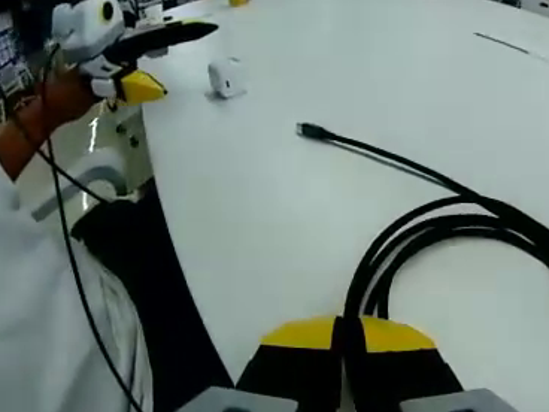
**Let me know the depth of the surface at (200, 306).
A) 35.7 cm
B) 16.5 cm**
B

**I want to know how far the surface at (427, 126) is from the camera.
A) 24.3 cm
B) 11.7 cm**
A

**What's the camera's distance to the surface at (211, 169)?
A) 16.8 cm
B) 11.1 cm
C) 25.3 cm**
C

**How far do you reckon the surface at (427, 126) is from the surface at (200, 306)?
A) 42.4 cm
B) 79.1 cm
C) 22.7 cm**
C

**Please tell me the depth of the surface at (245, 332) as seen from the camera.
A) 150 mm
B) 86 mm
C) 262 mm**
A

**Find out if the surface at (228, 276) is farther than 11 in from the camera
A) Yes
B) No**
B

